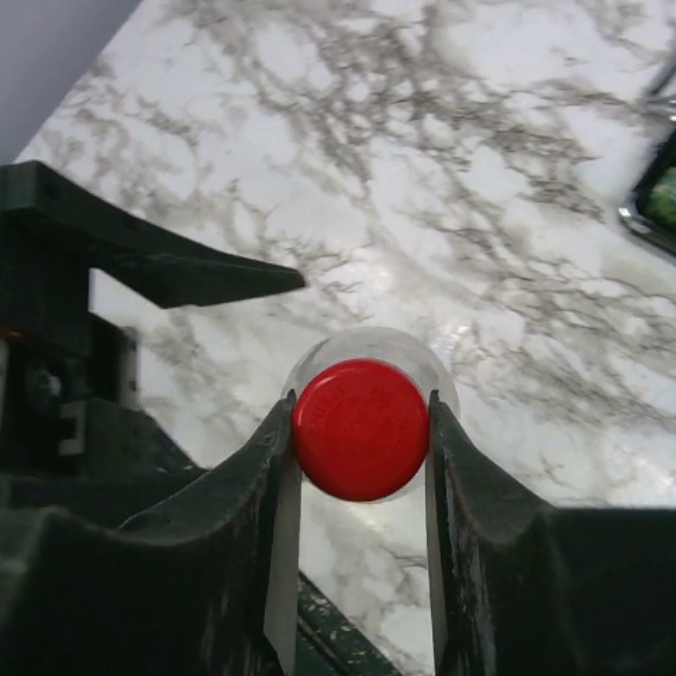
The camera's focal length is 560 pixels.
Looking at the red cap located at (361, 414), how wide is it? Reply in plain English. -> Close to 30 mm.
